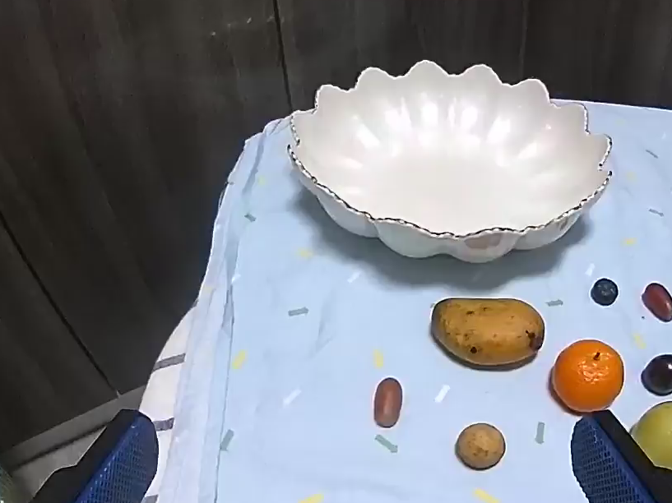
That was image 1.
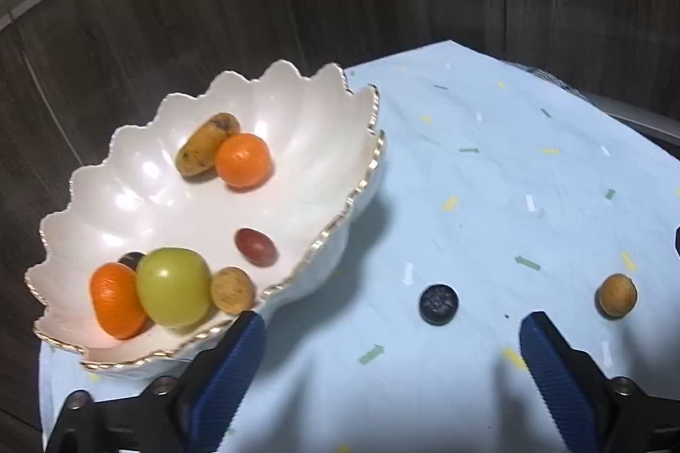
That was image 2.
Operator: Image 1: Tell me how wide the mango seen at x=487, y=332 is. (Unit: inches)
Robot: 1.8 inches or so.
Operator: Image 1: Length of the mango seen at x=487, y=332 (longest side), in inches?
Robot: Estimated 2.9 inches.
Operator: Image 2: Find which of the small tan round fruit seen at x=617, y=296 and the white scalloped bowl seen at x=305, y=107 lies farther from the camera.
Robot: The white scalloped bowl, it's more distant.
